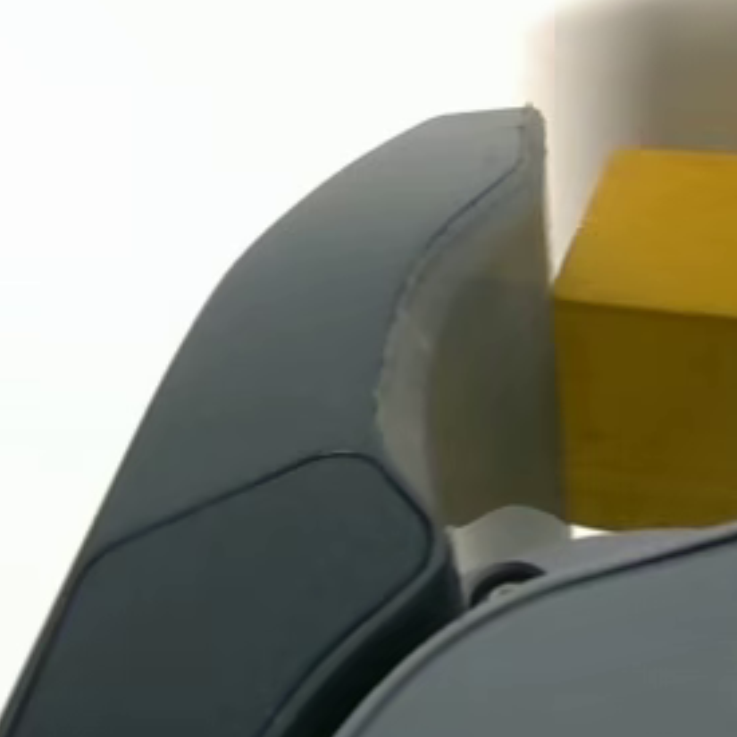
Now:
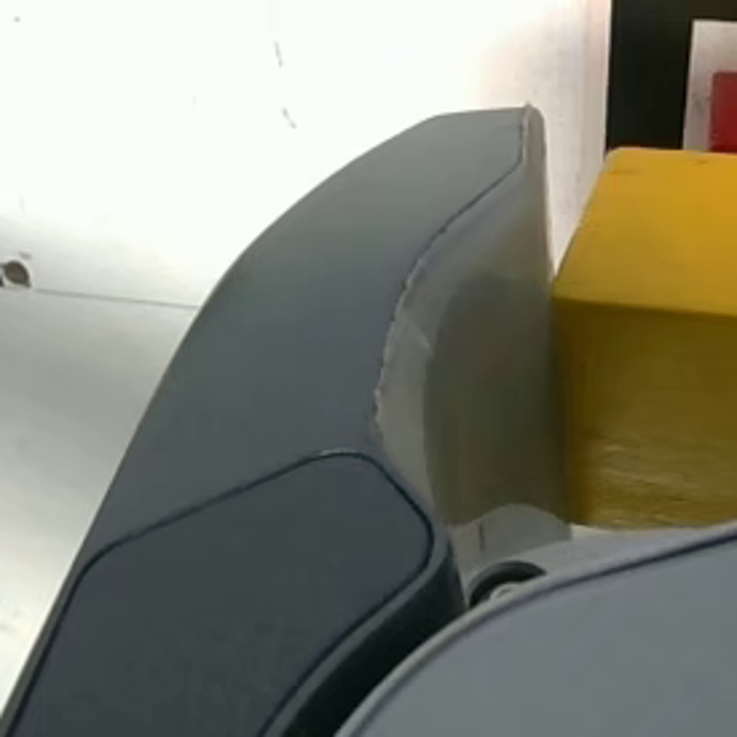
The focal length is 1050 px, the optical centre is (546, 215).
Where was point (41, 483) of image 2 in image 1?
out of view
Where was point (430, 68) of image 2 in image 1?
out of view
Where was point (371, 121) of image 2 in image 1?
out of view
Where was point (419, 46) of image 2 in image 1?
out of view
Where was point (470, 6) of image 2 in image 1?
out of view
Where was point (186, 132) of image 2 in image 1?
out of view
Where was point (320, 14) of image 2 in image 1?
out of view
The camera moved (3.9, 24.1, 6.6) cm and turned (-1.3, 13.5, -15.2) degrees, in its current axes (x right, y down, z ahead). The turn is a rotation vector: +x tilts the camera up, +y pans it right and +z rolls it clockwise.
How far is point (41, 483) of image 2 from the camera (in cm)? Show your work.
Same point in image 1: out of view, so can't triangulate
Depth ≈ 33.5 cm
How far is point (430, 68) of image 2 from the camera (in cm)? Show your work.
Same point in image 1: out of view, so can't triangulate
Depth ≈ 24.3 cm
